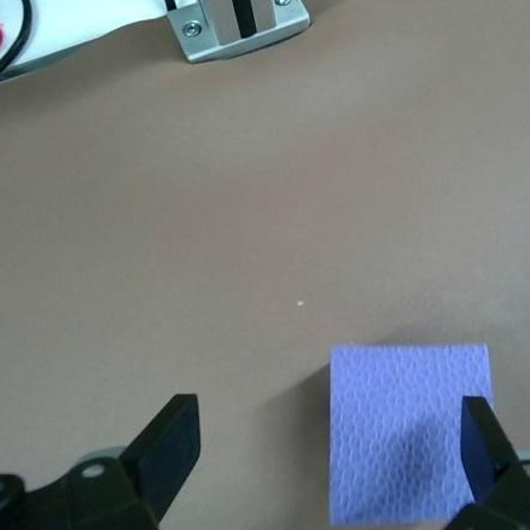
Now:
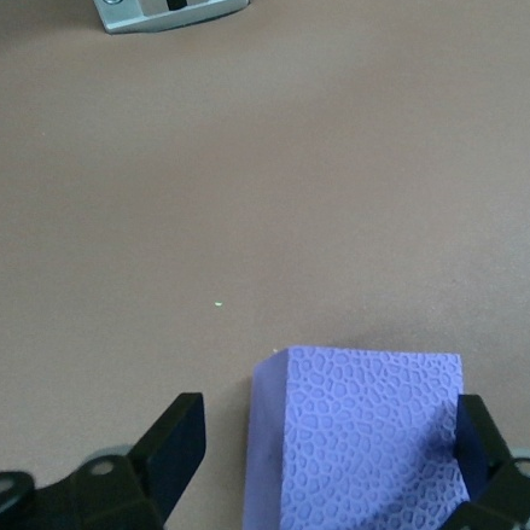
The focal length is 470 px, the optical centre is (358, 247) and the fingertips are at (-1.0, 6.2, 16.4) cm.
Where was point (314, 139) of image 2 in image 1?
[373, 151]
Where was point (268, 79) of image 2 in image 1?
[331, 96]
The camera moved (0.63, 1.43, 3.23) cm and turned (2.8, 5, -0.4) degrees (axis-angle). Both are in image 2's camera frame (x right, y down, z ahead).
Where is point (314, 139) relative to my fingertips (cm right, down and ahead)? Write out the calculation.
Match in image 1: (373, 151)
Lens distortion: small
With the camera's turn undone = (373, 151) rotated by (-2.8, -5, 0.4) degrees = (333, 175)
Parallax in y = 175 − 139 = 36 px
Pixels from centre = 175 − 247 = -72 px
Depth = (focal length × move down − pixels from centre × move ahead) / parallax = (470 × 1.43 − (-72) × 3.23) / 36 = (672.1 − (-232.56)) / 36 = 904.66 / 36 = 25.1 cm
Right of the camera = (x − centre x) × depth / focal length = (314 − 358) × 25.1 / 470 = -2.3 cm
Down from the camera = (y − centre y) × depth / focal length = (139 − 247) × 25.1 / 470 = -5.8 cm
From the fingertips = (right, down, depth) − fingertips = (-2.3, -5.8, 25.1) − (-1.0, 6.2, 16.4) = (-1.3, -12.0, 8.7) cm
Between the fingers? no
